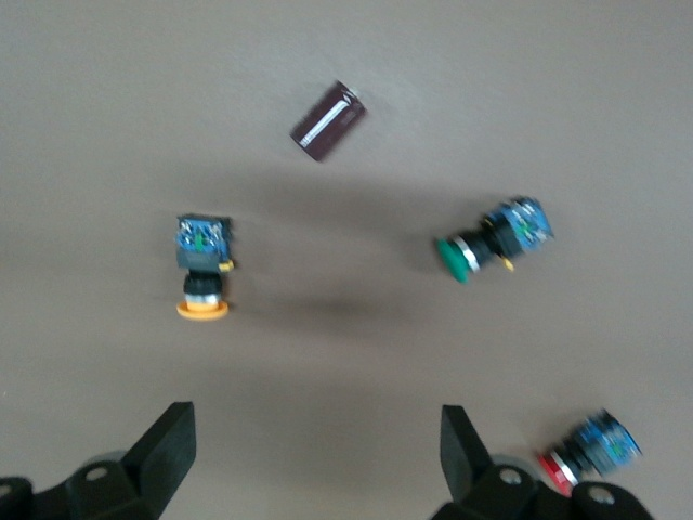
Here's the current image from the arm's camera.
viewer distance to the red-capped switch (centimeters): 36.3
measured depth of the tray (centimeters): No tray in this image
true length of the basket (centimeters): Not found
